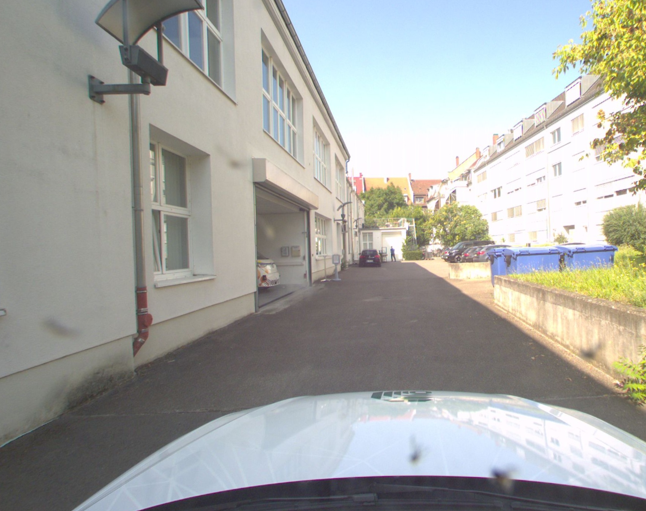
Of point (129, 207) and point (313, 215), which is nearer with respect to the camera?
point (129, 207)

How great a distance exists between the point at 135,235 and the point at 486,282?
11704 mm

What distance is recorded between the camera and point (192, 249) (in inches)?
298

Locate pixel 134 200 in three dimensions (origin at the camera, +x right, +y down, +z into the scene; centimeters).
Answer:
(-229, -68, 519)

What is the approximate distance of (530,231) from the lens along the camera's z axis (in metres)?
36.5

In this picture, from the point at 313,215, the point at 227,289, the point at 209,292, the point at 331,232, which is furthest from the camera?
the point at 331,232

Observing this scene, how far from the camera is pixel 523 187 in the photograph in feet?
123

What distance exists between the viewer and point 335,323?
26.2ft

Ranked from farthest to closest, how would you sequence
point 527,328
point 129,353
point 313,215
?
point 313,215 > point 527,328 > point 129,353

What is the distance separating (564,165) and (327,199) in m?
23.7

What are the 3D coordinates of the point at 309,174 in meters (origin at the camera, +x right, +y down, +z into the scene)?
(-0.47, -3.40, 16.03)

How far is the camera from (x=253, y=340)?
7002mm

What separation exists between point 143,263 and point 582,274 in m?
7.23

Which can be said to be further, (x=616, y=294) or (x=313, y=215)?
(x=313, y=215)

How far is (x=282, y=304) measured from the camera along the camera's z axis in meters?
11.5

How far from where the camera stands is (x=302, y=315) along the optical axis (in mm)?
9335

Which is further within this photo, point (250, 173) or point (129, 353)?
point (250, 173)

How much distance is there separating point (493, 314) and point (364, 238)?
126 feet

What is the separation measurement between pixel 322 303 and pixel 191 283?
466 centimetres

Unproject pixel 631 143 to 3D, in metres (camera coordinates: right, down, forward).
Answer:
(5.19, -1.88, 5.35)

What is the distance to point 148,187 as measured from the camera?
18.6 ft

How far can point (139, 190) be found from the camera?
5.31m

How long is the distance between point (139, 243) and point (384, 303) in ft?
21.7
